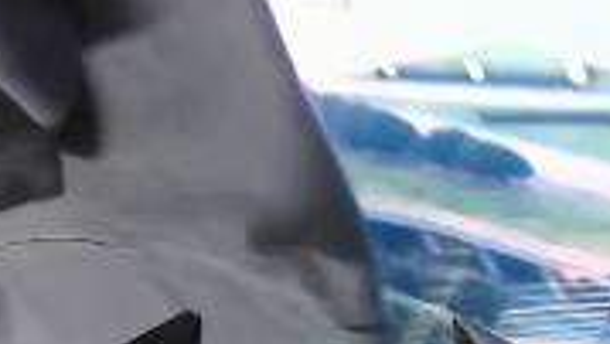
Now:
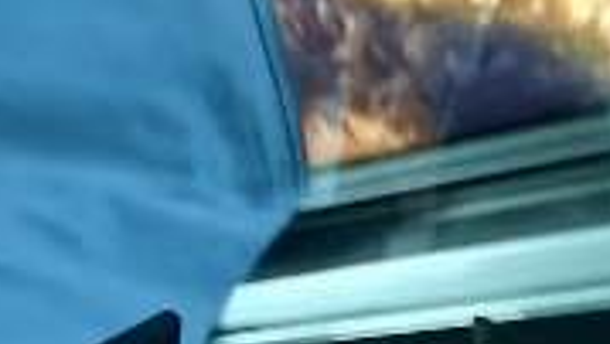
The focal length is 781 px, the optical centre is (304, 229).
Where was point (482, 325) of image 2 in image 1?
on the gripper
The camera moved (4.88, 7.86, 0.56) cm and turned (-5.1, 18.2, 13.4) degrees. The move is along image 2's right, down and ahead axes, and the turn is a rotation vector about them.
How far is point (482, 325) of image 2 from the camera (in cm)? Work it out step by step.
Match in image 1: it moves with the camera, so can't triangulate
Depth by eye ≈ 15.3 cm
